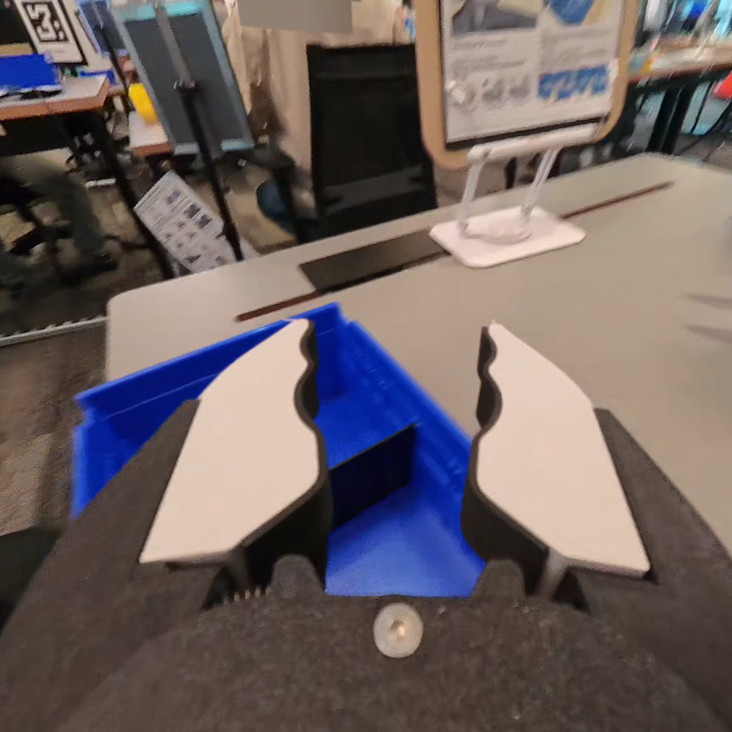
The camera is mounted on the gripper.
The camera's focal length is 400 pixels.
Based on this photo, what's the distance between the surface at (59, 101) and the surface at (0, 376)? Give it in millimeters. 1102 millimeters
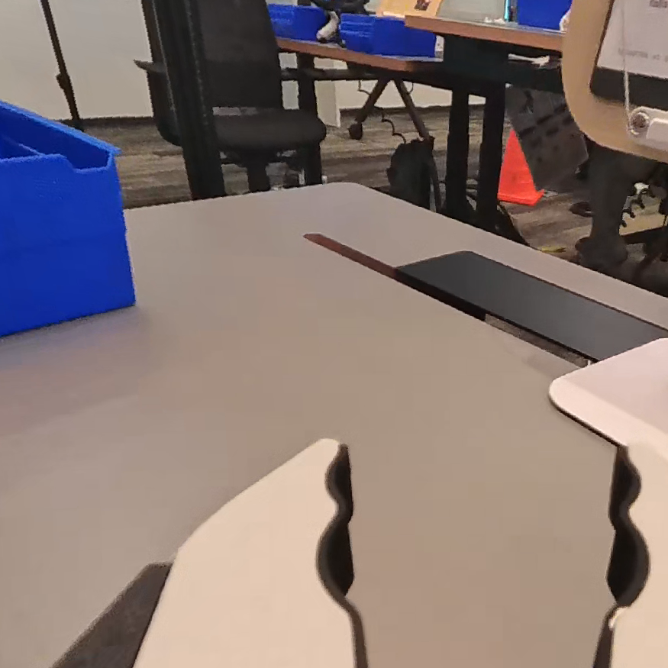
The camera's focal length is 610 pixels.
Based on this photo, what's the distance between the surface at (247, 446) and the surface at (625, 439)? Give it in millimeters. 214 millimeters
